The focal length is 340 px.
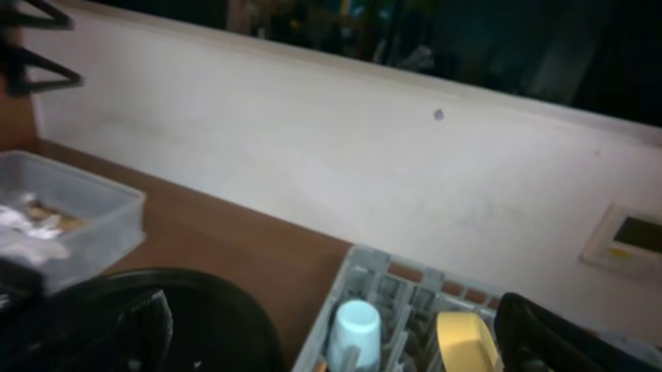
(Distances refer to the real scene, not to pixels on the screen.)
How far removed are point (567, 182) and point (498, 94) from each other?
204 millimetres

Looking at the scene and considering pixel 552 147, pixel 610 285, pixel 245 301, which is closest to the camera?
pixel 245 301

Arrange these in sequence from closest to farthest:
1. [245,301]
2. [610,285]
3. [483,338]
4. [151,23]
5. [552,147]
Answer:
[483,338], [245,301], [552,147], [610,285], [151,23]

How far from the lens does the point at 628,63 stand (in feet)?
1.862

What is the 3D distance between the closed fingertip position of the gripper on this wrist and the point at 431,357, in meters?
0.478

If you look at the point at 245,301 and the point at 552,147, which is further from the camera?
the point at 552,147

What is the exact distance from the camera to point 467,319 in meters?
0.446

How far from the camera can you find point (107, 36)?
793 mm

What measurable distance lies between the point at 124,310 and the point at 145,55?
86.8 centimetres

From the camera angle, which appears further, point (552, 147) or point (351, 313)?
point (552, 147)

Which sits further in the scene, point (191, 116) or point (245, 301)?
point (191, 116)

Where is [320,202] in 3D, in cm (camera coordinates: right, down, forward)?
(-1.8, 3.8, 77.7)

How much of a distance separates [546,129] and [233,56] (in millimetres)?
631

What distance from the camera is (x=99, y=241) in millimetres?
543

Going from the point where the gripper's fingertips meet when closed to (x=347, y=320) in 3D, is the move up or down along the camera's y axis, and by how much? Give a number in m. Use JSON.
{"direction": "down", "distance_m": 0.137}

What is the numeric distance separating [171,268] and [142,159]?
45.4cm

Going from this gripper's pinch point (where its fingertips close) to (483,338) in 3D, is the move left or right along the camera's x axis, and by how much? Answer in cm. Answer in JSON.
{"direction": "right", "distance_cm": 19.8}

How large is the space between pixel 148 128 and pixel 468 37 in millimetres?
767

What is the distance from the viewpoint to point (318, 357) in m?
0.430

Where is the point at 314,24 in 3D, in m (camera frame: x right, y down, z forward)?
(-0.027, -0.328, 0.680)

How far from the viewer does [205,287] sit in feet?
1.838

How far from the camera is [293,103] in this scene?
716 millimetres

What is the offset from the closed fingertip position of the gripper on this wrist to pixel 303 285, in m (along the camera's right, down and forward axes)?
(-0.046, 0.152, 0.531)

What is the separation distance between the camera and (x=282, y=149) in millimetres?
761

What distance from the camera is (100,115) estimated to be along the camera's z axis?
882mm

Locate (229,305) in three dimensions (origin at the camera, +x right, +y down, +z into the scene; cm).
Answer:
(-16.0, 19.4, 54.1)

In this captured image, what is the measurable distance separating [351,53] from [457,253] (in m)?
0.478
